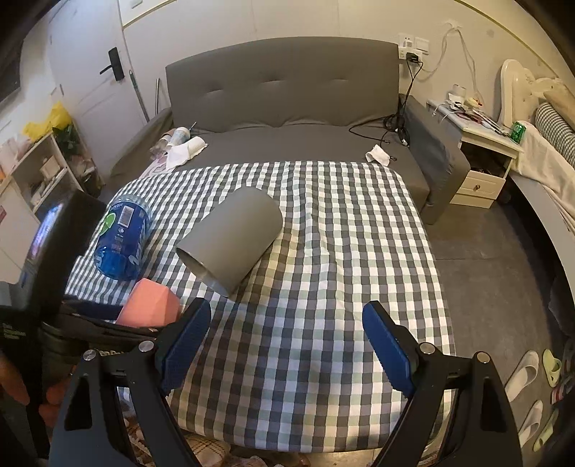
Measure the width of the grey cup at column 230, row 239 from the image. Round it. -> 7 cm.
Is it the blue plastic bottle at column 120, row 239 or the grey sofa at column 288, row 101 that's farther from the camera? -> The grey sofa.
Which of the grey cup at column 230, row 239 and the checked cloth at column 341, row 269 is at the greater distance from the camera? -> The checked cloth.
